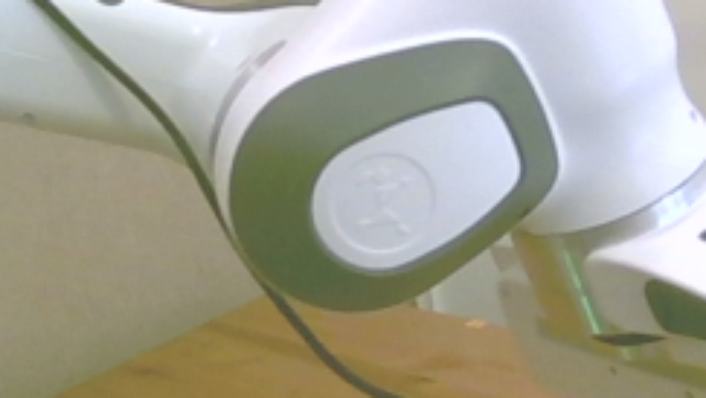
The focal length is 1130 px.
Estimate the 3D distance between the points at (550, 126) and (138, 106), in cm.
17.5
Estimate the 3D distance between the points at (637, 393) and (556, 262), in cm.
9.3
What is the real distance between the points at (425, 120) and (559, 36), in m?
0.057
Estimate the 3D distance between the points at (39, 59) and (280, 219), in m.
0.139
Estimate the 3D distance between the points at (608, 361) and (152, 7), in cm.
23.9
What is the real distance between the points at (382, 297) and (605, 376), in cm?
15.3
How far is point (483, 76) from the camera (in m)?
0.359
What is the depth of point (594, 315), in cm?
42.0
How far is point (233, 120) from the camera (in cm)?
36.9
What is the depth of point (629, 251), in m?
0.400
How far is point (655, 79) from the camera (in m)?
0.393
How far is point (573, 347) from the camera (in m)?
0.498
